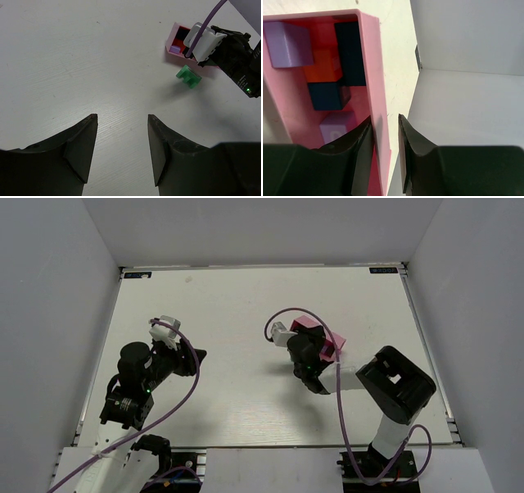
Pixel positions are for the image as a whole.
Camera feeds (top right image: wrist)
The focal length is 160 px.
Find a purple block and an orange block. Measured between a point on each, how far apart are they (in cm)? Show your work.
Purple block: at (287, 44), depth ~ 10.8 cm
Orange block: at (322, 67), depth ~ 13.6 cm
Gap across the image ~ 1.5 cm
Depth gap = 13.6 - 10.8 = 2.8 cm
Distance = sqrt(gap across the image**2 + depth gap**2) = sqrt(1.5**2 + 2.8**2) = 3.2 cm
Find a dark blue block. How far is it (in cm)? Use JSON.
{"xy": [326, 96], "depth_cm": 14.7}
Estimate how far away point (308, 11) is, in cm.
15.2
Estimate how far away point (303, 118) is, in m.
0.144
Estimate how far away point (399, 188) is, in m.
0.485
